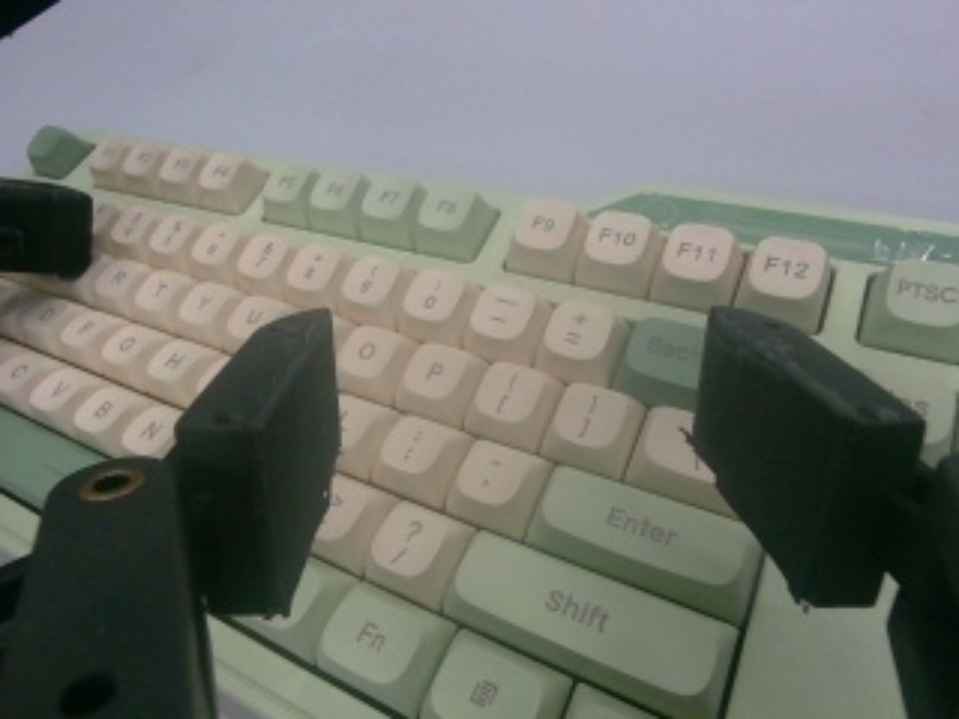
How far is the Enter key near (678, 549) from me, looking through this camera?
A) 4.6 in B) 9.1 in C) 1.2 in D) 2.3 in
A
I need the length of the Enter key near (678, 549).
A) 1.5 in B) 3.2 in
A
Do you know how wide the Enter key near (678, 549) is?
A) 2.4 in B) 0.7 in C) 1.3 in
B
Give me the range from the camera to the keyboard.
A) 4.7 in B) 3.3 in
A
